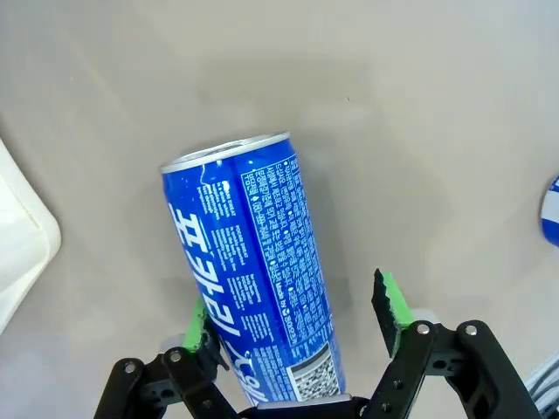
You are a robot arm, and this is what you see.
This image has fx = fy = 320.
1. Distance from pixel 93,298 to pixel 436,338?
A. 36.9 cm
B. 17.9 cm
B.
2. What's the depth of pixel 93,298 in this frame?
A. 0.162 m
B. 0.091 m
A.
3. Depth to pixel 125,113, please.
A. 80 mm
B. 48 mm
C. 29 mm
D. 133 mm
D.
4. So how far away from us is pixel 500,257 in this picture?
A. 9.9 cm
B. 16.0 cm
B.
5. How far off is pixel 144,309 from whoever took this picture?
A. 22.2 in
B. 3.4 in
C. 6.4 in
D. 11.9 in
C.
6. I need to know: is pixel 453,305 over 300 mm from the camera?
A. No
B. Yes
A.
